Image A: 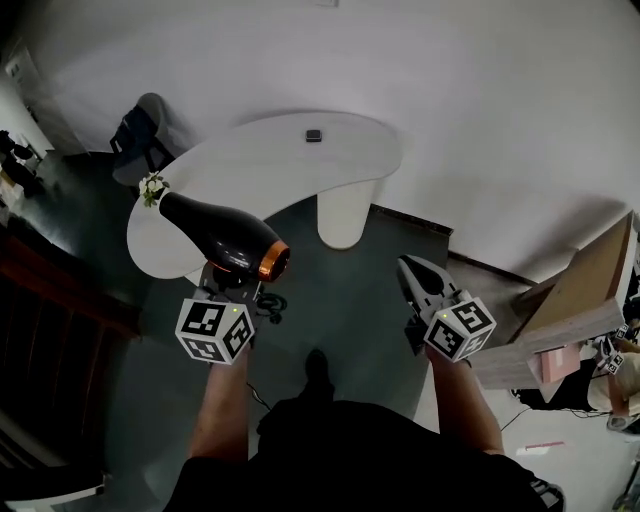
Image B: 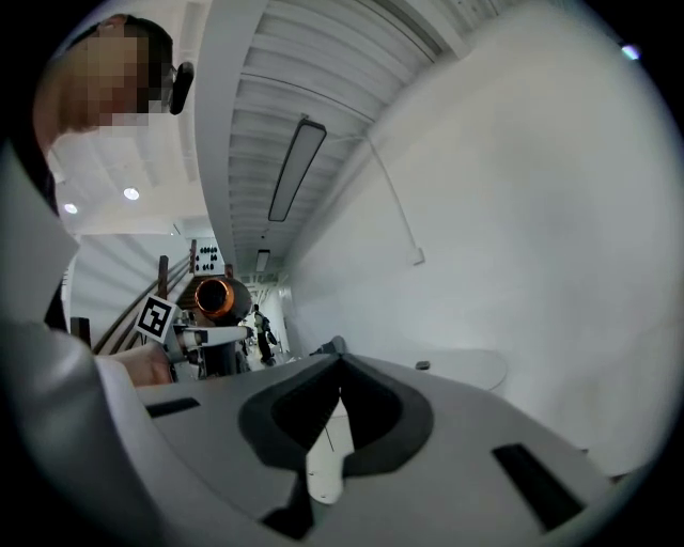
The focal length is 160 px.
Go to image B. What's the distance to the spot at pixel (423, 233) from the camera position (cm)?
89.8 centimetres
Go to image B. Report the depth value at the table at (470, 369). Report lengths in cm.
66.2 centimetres
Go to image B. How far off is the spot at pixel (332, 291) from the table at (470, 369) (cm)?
147.9 centimetres
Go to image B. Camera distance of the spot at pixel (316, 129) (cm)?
82.8 centimetres
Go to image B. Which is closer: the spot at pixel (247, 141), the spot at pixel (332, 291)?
the spot at pixel (247, 141)
